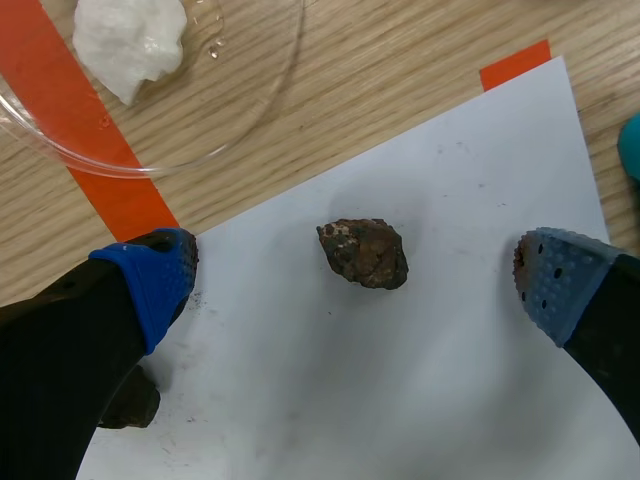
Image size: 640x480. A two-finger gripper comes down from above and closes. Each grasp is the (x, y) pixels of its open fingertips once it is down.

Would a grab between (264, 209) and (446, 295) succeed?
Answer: Yes

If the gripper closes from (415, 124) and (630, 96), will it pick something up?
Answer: No

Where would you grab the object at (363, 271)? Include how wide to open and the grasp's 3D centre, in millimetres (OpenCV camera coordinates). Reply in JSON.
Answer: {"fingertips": [[339, 296], [395, 181]], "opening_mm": 39, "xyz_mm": [12, -2, 116]}

